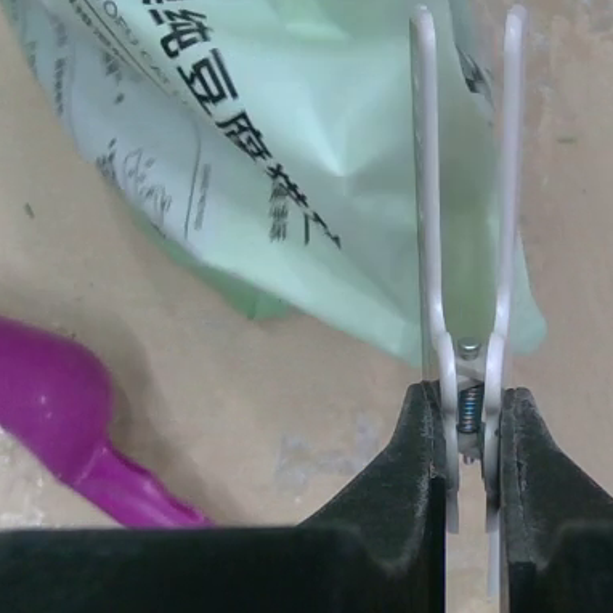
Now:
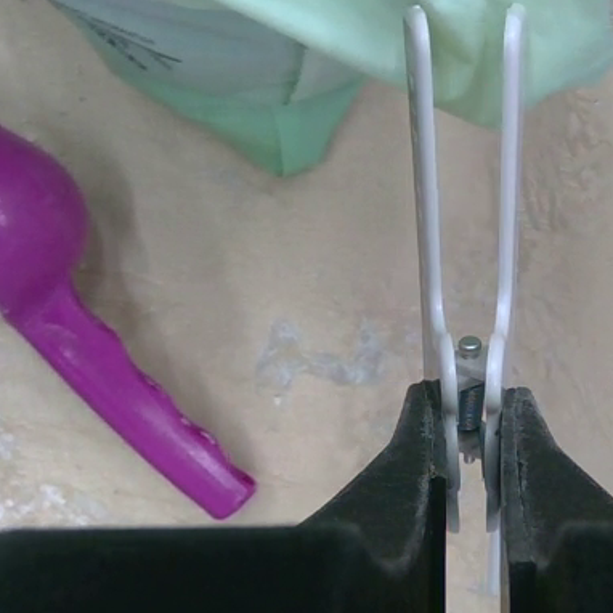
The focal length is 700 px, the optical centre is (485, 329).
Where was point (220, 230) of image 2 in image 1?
[223, 365]
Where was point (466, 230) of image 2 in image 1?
hidden
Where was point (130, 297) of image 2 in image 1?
[158, 437]
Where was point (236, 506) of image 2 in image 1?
hidden
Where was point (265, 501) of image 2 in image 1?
hidden
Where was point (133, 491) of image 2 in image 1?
hidden
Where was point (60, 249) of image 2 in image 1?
[94, 415]
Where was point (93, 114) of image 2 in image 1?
[102, 294]
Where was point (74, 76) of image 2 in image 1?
[82, 266]
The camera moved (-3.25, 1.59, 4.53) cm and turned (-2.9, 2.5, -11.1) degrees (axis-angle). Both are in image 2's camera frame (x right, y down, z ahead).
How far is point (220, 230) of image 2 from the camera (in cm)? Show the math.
In image 1: (223, 365)
Lens distortion: small
Without the rotation = (223, 365) rotated by (2.9, -2.5, 11.1) degrees = (189, 275)
Disparity in y = 275 - 230 = 45 px
Pixels from centre = 275 - 329 = -54 px
Depth = (focal length · move down - pixels from centre · move ahead) / disparity = (700 · 1.59 - (-54) · 4.53) / 45 = (1113 - (-244.62)) / 45 = 1357.62 / 45 = 30.2 cm
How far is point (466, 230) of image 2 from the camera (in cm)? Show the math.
In image 1: hidden, so can't triangulate
Depth by eye ≈ 33.3 cm
